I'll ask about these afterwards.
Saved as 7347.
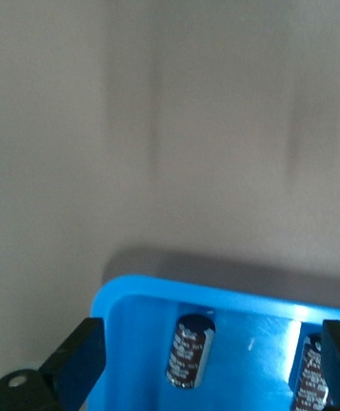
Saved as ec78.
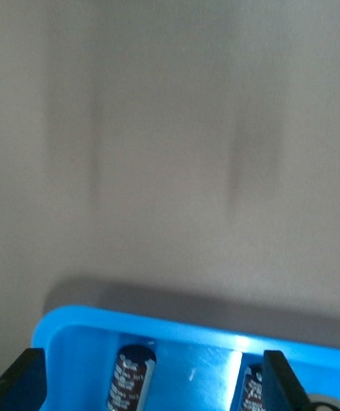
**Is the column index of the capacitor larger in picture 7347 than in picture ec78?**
yes

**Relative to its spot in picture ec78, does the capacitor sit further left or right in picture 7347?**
right

